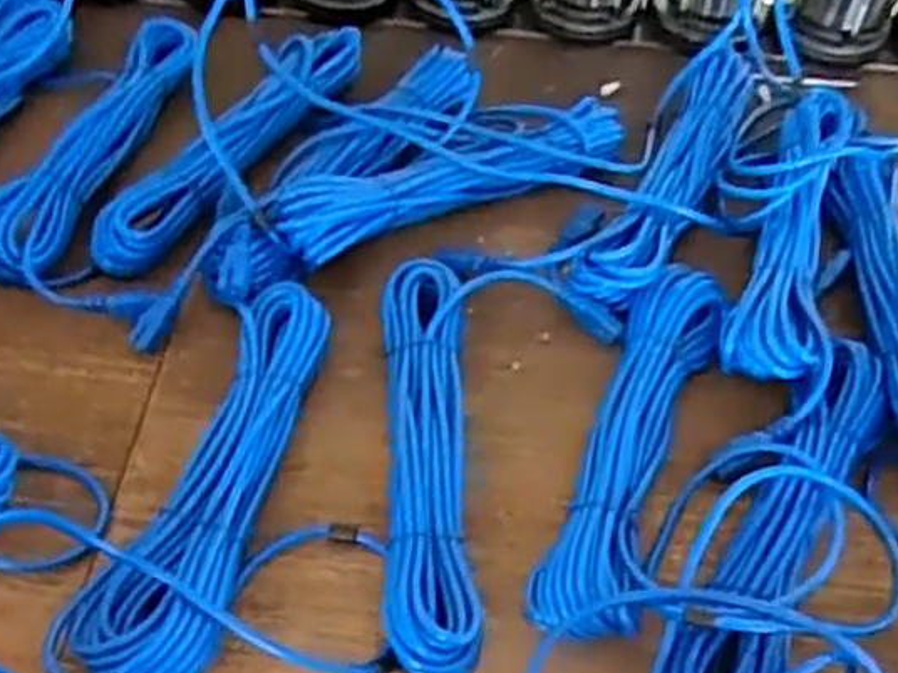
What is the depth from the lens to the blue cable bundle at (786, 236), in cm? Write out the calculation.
Edges: (805, 93), (771, 382)
Real size across the view ≈ 24.2 cm
Apparent size = √((805 - 771)² + (382 - 93)²) = 291 px
Focal length ≈ 1060 px
Distance = focal length · real size / apparent size = 1060 · 24.2 / 291 = 88.2 cm
